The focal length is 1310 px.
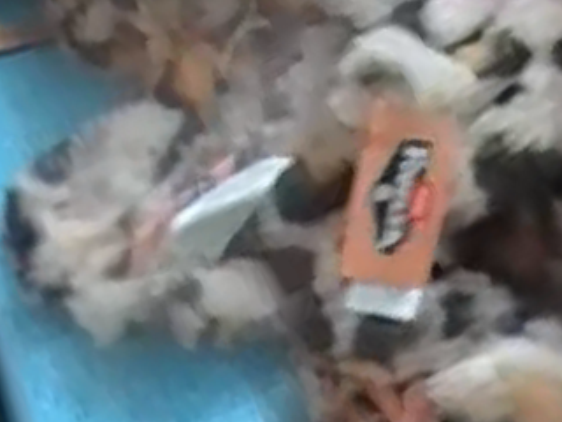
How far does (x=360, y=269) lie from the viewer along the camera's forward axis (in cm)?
30.9

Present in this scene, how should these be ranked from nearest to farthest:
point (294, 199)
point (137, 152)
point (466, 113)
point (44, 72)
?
point (466, 113)
point (294, 199)
point (137, 152)
point (44, 72)

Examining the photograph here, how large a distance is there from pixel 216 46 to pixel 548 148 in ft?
0.382

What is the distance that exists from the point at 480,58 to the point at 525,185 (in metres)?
0.032

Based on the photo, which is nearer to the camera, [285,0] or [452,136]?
[452,136]

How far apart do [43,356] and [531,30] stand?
0.166 metres

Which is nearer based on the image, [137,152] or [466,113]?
[466,113]

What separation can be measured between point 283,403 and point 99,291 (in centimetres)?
5.8

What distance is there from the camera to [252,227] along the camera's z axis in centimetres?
34.1

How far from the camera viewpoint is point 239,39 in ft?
1.227

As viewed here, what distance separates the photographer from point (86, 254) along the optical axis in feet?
1.148

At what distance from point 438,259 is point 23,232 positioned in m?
0.120

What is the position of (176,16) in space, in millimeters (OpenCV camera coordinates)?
(-30, -55, 371)

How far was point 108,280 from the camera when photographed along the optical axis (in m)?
0.344

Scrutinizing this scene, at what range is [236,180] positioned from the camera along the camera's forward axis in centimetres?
34.4

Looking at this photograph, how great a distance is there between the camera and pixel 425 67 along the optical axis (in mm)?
303

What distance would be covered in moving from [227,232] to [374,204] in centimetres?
5.0

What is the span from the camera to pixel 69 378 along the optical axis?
1.203 feet

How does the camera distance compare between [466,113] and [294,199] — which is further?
[294,199]

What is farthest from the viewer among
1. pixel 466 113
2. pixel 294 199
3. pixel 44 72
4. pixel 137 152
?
pixel 44 72

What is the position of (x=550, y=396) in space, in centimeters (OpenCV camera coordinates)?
(5.8, 3.9, 28.2)

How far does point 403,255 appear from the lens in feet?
1.025

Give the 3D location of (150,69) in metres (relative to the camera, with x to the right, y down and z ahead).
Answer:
(-0.040, -0.043, 0.397)
